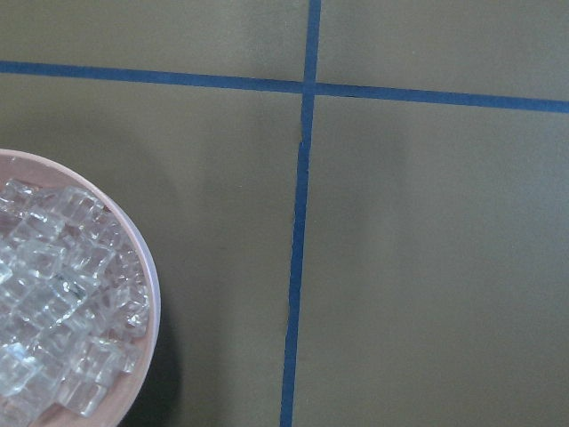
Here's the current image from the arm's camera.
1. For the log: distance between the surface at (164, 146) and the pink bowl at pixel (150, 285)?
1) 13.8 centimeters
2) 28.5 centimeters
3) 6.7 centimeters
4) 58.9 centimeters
1
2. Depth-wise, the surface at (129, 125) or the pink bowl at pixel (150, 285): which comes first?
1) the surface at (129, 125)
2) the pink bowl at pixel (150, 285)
2
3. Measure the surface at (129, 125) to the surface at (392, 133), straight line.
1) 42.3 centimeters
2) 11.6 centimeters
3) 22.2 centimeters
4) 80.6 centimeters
3
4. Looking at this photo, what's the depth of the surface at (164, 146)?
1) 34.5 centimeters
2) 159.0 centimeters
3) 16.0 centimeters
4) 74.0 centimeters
1
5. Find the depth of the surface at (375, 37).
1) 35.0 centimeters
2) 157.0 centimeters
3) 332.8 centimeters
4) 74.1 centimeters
1
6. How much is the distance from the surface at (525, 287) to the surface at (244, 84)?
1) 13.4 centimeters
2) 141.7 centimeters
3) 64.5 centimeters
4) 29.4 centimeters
4
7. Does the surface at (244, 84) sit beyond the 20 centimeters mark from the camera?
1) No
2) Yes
2
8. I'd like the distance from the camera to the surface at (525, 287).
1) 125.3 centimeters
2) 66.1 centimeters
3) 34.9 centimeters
3
